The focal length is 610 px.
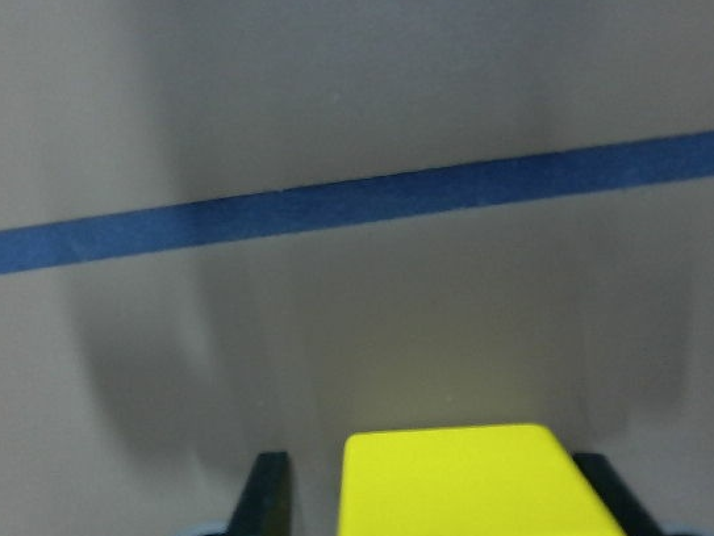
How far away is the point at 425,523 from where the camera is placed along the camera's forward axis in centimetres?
11.2

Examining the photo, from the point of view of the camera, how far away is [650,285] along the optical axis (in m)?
0.149

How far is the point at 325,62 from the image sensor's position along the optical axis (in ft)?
0.464

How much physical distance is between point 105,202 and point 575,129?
112 millimetres

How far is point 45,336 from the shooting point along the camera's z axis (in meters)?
0.153

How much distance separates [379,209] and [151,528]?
0.342 feet

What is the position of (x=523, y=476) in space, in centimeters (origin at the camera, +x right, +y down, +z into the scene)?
(3.5, 4.4, 12.6)

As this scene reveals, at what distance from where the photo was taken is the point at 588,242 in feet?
0.484

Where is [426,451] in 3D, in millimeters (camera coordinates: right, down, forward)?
(16, 43, 142)

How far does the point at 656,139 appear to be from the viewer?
14.4 cm

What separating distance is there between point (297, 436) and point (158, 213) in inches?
2.60

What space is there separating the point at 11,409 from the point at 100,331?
32 millimetres

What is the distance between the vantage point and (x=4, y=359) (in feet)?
0.505

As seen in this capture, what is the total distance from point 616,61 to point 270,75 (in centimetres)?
8.0

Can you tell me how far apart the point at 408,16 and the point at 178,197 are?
0.223 ft

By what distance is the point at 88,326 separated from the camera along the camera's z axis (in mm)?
153

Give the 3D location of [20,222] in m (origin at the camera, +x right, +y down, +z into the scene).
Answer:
(-0.081, -0.011, 0.148)

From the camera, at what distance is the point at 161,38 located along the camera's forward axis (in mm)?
141
